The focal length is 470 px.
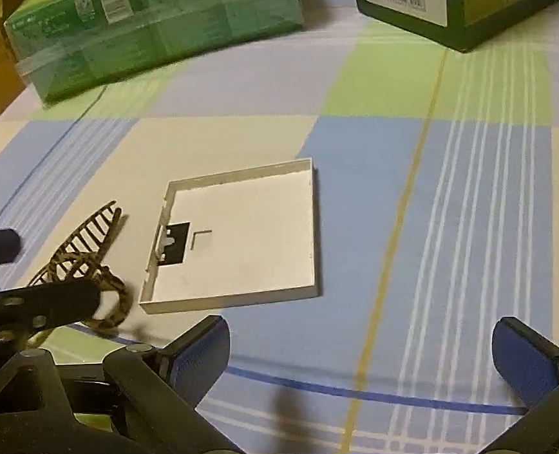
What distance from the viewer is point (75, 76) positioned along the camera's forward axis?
403mm

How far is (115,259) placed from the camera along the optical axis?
0.867 feet

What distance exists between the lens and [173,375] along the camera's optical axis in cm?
10.2

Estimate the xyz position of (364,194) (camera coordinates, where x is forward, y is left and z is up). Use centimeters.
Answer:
(25.0, -4.5, 1.7)

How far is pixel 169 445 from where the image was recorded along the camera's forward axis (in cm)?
6.6

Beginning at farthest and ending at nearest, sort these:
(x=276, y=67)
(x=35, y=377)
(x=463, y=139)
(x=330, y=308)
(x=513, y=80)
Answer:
(x=276, y=67), (x=513, y=80), (x=463, y=139), (x=330, y=308), (x=35, y=377)

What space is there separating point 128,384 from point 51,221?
0.256 meters

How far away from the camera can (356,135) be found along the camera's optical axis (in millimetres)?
284

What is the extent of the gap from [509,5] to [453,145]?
0.160 metres

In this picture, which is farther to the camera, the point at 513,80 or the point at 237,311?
the point at 513,80

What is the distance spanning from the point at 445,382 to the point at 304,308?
2.78 inches

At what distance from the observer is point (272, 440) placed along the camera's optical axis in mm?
177

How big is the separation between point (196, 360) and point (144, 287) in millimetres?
134

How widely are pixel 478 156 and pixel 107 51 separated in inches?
12.53

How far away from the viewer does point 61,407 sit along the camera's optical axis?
7.0 cm

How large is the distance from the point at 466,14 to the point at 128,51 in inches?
11.04

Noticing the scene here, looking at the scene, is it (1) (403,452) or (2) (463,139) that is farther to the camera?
(2) (463,139)

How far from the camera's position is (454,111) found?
279 mm

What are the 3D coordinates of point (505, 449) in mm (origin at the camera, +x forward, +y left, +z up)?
(58, -31, -32)

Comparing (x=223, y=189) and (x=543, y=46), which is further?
(x=543, y=46)

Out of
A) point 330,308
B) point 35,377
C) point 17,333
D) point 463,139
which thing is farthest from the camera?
point 463,139

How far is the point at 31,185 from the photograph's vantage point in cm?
34.1

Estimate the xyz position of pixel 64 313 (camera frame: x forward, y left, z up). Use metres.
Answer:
(0.182, 0.089, -0.035)
